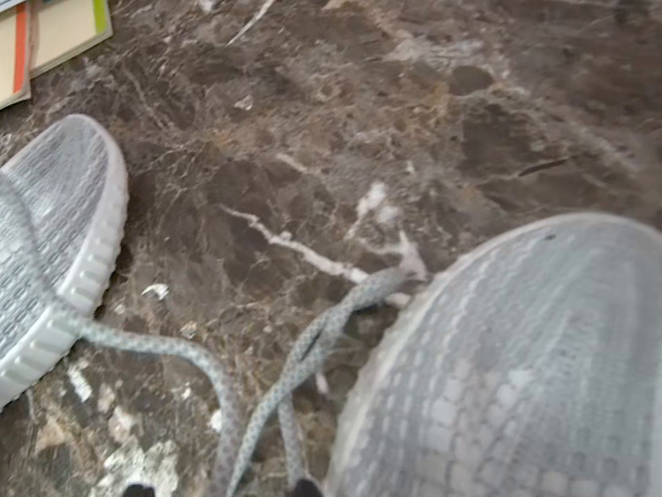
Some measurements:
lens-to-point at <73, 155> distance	19 centimetres
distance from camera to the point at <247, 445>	16 centimetres
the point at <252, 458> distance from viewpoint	17 centimetres
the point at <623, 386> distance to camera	14 centimetres
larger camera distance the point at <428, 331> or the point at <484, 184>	The point at <484, 184>
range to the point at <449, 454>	13 centimetres
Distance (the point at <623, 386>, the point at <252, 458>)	11 centimetres
